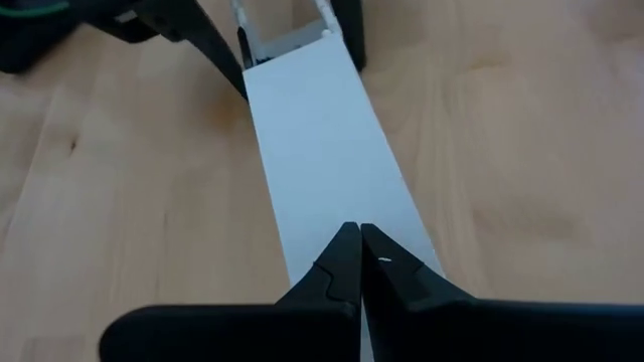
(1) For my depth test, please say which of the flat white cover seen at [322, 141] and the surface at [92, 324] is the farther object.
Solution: The surface at [92, 324] is deeper.
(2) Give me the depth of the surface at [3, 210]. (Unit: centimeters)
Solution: The surface at [3, 210] sits about 24.4 centimeters away.
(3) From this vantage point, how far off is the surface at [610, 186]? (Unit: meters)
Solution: 0.147 meters, roughly.
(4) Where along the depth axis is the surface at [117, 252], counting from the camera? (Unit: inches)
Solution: Estimated at 8.0 inches.
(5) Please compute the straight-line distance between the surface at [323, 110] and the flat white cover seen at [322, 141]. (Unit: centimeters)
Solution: Just about 1.6 centimeters.
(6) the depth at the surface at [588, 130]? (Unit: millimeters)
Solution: About 159 millimeters.
